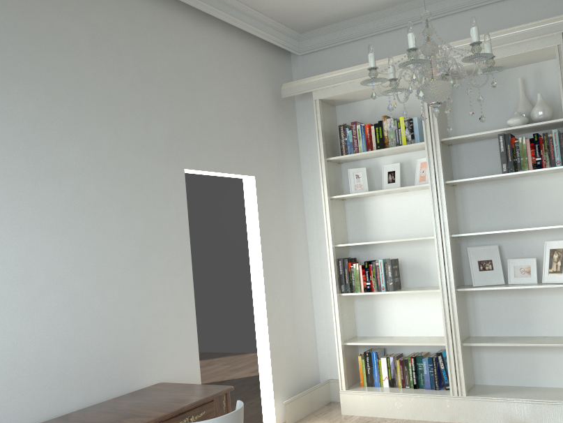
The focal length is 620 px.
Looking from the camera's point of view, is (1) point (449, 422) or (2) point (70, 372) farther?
(1) point (449, 422)

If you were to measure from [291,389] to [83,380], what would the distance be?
2.27 meters

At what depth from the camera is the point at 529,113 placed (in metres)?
4.62

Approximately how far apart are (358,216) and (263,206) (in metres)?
0.90

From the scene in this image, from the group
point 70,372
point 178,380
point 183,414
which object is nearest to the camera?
point 183,414

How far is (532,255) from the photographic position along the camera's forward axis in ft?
15.5

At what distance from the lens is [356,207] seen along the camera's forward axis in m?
5.46

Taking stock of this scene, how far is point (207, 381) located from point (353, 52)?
12.7 feet

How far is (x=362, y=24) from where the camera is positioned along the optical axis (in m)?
5.41

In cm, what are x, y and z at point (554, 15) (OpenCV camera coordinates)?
(204, -146, 468)

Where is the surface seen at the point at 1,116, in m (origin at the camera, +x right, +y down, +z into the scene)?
(-1.40, -0.47, 3.04)

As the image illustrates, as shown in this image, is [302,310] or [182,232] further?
[302,310]

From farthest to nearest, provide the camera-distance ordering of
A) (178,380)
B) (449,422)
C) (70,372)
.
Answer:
(449,422)
(178,380)
(70,372)

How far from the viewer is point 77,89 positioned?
3489 millimetres

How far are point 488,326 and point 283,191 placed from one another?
1994 mm

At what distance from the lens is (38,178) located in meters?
3.19

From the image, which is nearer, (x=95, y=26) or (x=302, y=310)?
(x=95, y=26)

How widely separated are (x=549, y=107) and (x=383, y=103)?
4.51 feet

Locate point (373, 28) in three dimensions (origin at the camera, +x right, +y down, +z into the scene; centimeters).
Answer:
(79, -157, 535)

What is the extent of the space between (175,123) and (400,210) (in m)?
2.10

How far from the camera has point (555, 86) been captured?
4.67 metres

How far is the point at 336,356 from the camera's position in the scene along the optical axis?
5.13 m

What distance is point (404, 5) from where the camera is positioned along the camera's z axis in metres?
5.19
